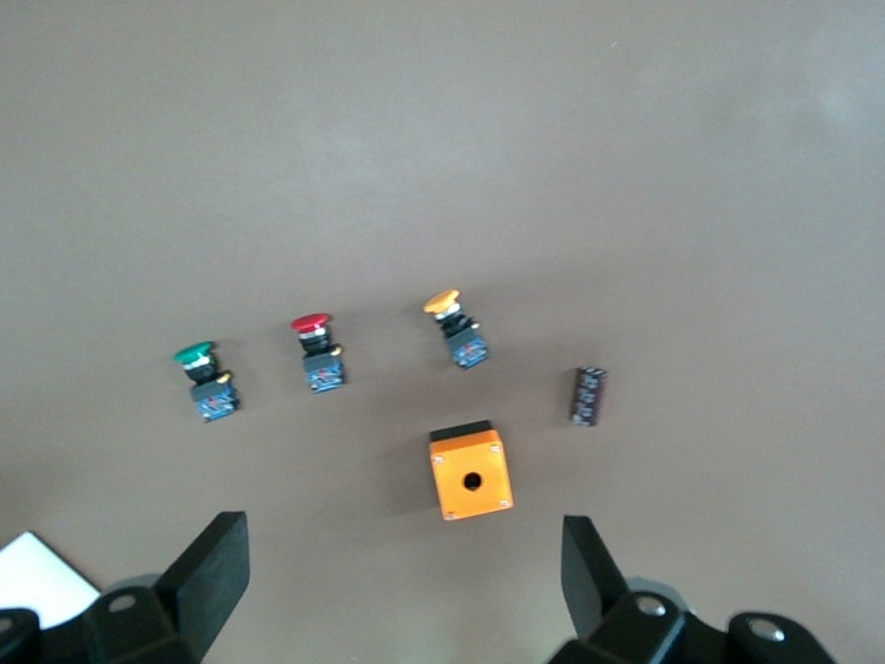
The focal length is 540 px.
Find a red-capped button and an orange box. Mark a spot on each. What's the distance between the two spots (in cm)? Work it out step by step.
Red-capped button: at (309, 324), depth ≈ 54.8 cm
Orange box: at (468, 462), depth ≈ 55.5 cm
Gap across the image ≈ 21.7 cm
Depth gap = 55.5 - 54.8 = 0.7 cm
Straight-line distance = √(gap across the image² + depth gap²) = √(21.7² + 0.7²) = 21.7 cm
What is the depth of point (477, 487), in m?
0.56
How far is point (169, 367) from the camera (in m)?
0.57
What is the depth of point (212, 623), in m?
0.12
